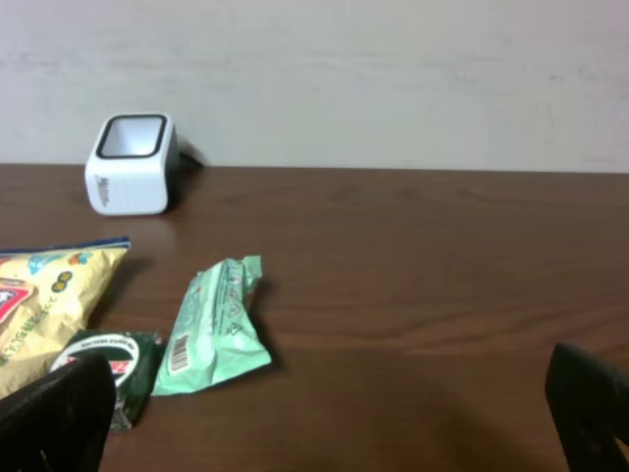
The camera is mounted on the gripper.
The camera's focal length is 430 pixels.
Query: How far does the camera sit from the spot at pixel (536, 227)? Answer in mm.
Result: 472
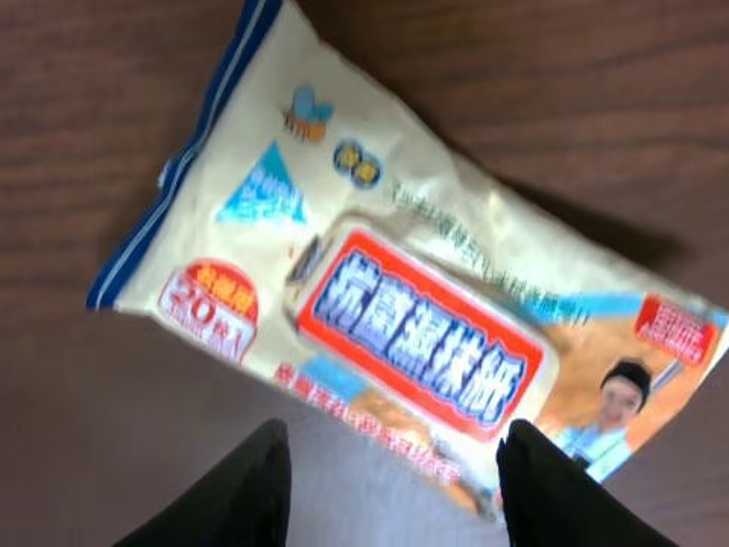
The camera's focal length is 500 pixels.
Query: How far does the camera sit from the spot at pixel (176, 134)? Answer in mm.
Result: 199
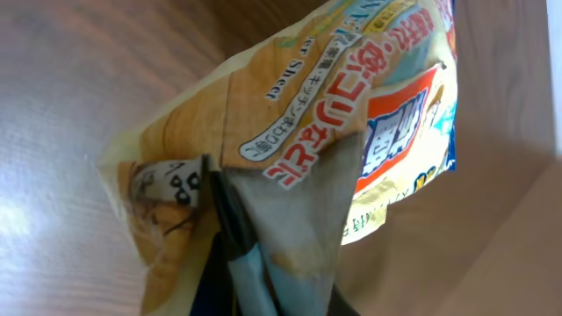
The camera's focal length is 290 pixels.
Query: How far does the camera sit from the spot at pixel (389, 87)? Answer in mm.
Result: 104
